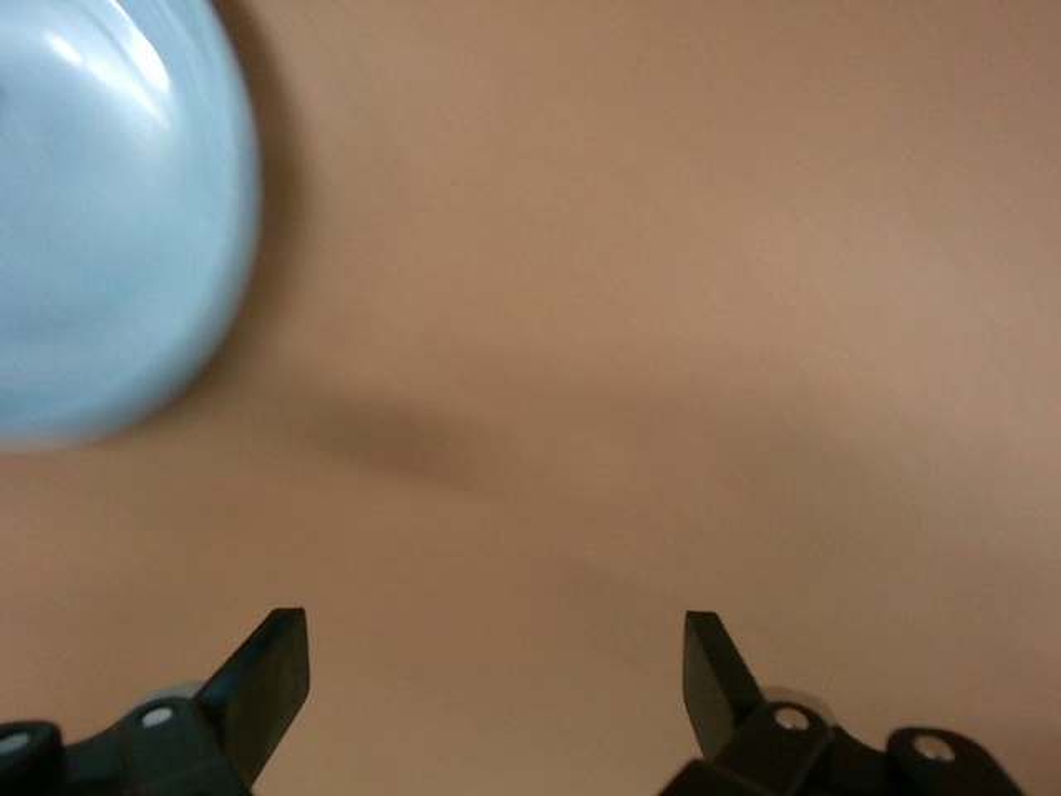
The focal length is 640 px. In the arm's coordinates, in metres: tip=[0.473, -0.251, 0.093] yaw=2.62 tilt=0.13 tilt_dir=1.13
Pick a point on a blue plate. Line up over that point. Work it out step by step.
Blue plate: at (130, 191)
Spot straight below the gripper: (507, 504)
Gap right in the picture ≈ -0.132 m
Gap up in the picture ≈ 0.124 m
Picture right, in the arm's axes = (cos(yaw), sin(yaw)) = (cos(2.62), sin(2.62)) = (-0.867, 0.498)
Picture up, in the arm's axes = (-sin(yaw), cos(yaw)) = (-0.498, -0.867)
Move = gap right × picture right + gap up × picture up = -0.132 × (-0.867, 0.498) + 0.124 × (-0.498, -0.867) = (0.053, -0.173) m
New position = tip + move = (0.473, -0.251) + (0.053, -0.173) = (0.526, -0.424) m
Distance to move = √(0.053² + (-0.173)²) = 0.181 m
Lined up to begin with (within 0.02 m)? 0.181 ≥ 0.02, so no
